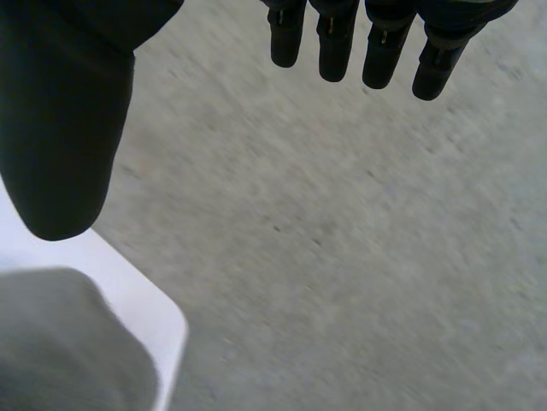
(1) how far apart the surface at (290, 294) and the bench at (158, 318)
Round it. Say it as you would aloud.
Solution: Nine inches
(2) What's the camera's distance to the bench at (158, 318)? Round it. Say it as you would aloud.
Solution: Nineteen inches
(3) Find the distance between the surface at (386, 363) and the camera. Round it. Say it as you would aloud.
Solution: Twenty-five inches
